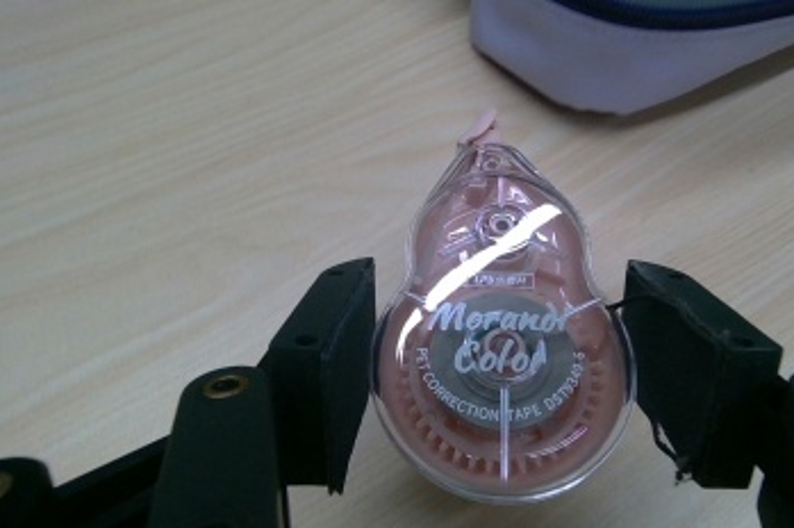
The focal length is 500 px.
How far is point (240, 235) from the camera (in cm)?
17.0
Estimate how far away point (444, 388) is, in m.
0.08
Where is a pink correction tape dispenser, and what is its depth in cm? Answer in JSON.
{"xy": [503, 365], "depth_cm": 7.8}
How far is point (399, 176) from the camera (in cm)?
18.4
